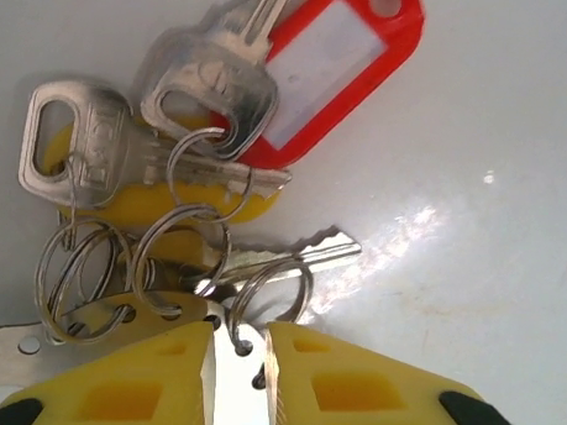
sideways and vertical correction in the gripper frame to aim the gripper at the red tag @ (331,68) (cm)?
1.9 right; 4.6 up
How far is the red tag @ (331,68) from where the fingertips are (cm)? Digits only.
5.8
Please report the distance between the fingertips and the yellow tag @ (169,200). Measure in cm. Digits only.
3.2
